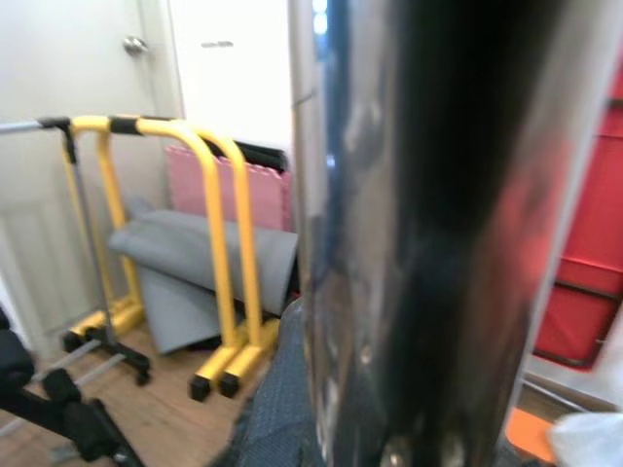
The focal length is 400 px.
Along the camera's viewing axis, the spot at (x=539, y=443) is 95.7 cm out.
Between the spot at (x=474, y=400) and the spot at (x=196, y=143), the one lying at greater depth is the spot at (x=196, y=143).
The spot at (x=382, y=204) sits 6.6 cm from the camera.
Seen from the camera, the spot at (x=317, y=228) lies at a depth of 7.5 cm.
The spot at (x=394, y=225) lies at roughly 6.6 cm from the camera.
Along the camera's viewing axis, the spot at (x=434, y=297) is 6.7 cm out.
